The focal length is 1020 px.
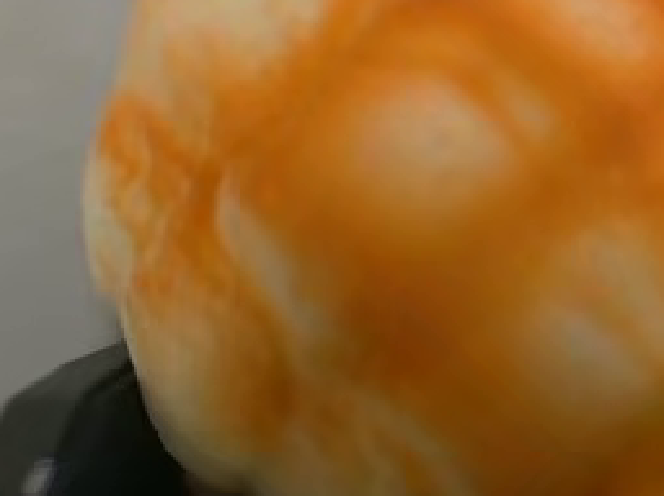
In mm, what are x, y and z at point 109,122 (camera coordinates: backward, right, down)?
(-96, -20, -12)

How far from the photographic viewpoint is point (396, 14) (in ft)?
0.253

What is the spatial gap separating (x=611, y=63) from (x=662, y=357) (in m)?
0.022

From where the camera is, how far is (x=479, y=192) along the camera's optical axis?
71 millimetres

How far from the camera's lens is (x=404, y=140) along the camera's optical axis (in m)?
0.072

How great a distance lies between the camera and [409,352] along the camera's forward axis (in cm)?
7.2

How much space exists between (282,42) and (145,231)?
20 mm

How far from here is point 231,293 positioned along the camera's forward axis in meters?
0.078

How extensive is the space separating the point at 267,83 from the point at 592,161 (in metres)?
0.026

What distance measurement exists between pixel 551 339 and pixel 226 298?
0.98 inches

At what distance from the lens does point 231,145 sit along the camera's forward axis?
8.0 cm

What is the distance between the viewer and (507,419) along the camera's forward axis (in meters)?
0.072

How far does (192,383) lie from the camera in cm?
8.2

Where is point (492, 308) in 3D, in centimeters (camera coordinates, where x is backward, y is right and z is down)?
(-7.1, 1.1, 0.4)

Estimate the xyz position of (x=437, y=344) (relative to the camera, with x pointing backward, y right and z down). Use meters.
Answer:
(-0.072, 0.008, 0.007)

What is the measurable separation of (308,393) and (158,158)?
2.5 centimetres

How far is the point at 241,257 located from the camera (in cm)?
7.7
